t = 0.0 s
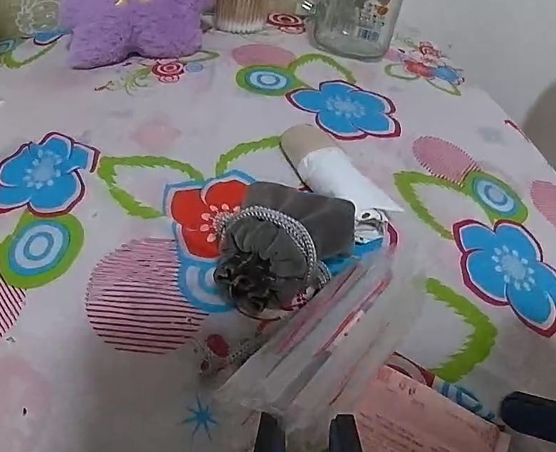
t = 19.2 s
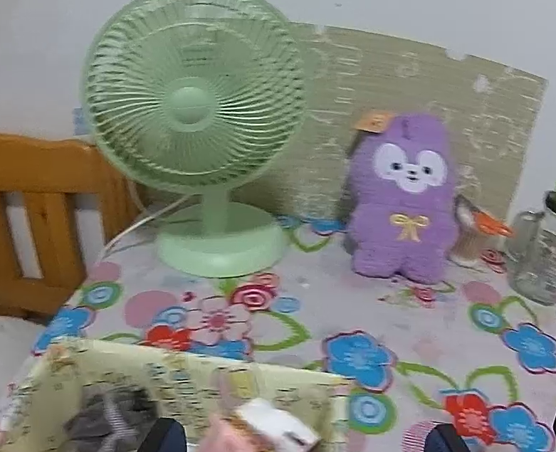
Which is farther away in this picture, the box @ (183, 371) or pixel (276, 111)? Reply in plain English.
It's pixel (276, 111).

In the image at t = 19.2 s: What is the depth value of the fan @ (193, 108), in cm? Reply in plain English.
About 37 centimeters from the camera.

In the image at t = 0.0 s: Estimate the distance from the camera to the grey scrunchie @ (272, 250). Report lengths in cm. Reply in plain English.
It's roughly 16 centimeters from the lens.

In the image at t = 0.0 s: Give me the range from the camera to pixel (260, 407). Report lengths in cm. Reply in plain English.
11 centimeters, roughly.

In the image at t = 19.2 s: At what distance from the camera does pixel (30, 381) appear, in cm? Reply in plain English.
Depth: 23 centimeters.

